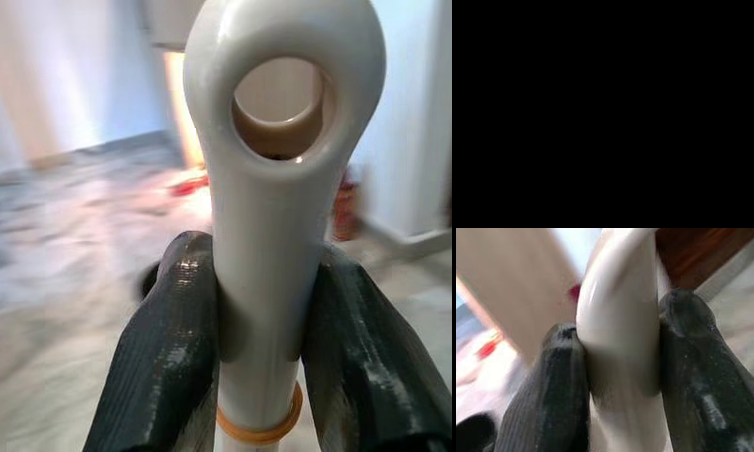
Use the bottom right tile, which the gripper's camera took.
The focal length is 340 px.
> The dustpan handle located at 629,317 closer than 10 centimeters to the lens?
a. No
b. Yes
b. Yes
